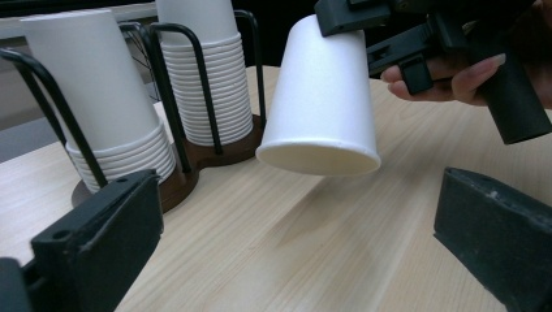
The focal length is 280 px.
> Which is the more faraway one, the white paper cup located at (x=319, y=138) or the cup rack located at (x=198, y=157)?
The cup rack is deeper.
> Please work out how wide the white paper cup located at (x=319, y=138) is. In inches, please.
Best guess: 2.4 in.
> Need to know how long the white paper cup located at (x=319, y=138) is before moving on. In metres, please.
Roughly 0.092 m at its longest.
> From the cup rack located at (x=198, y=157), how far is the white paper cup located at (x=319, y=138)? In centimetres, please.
Around 15.8 cm, point to point.
